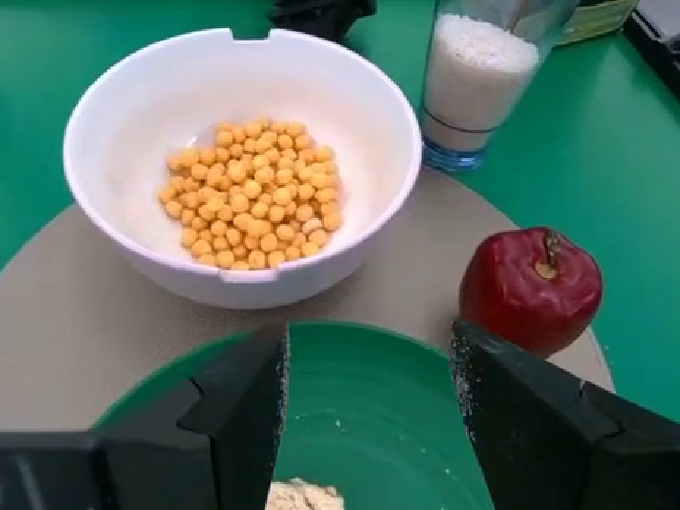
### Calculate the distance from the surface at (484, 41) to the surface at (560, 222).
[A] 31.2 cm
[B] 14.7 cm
B

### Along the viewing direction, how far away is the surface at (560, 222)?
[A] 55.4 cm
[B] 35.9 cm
B

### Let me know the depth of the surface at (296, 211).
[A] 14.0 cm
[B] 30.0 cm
B

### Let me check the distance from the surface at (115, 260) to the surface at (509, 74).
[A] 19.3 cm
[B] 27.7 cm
B

